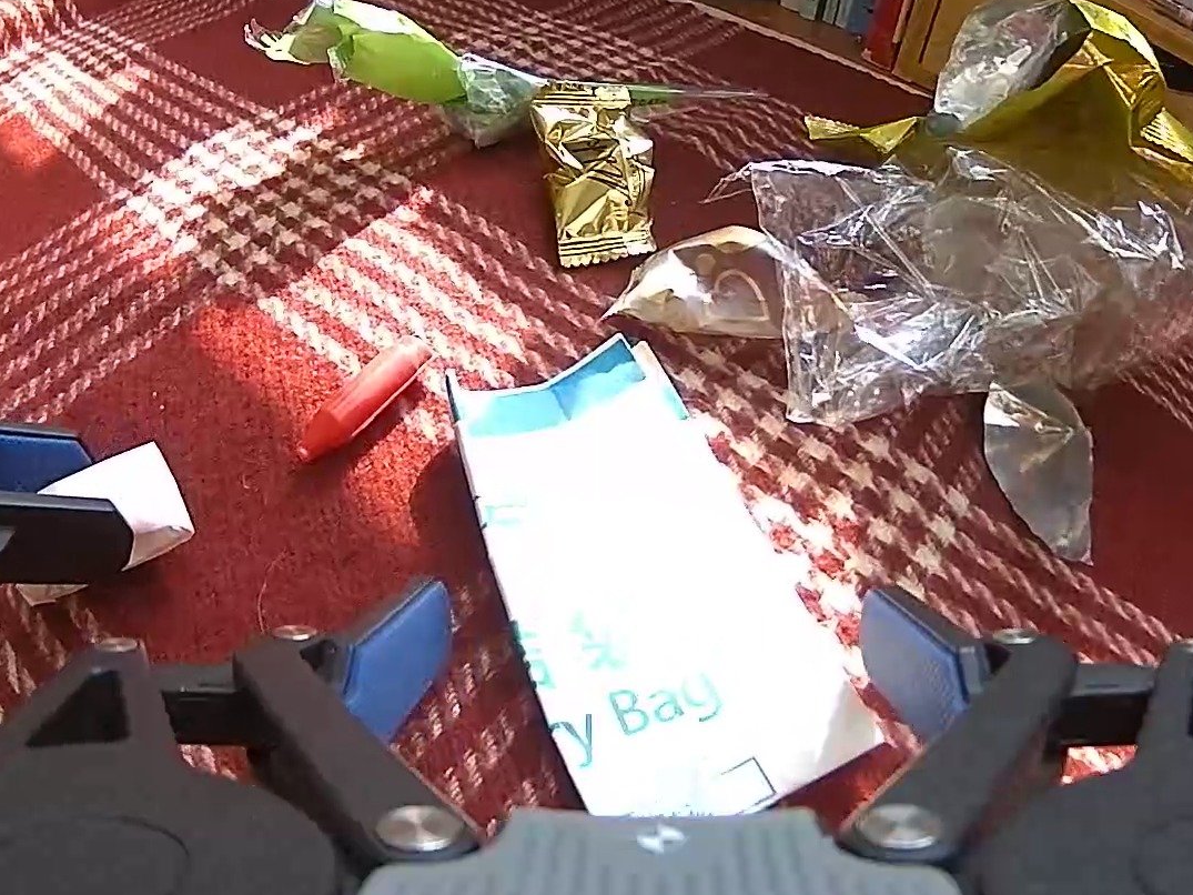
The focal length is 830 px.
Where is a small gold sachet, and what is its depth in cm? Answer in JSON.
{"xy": [593, 172], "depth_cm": 25.8}
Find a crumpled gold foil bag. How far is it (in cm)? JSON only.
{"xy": [1062, 72], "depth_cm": 20.1}
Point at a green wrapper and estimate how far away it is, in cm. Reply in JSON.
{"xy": [385, 56], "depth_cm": 24.2}
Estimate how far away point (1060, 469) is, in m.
0.209
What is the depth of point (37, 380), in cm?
19.0
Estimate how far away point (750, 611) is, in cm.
17.5
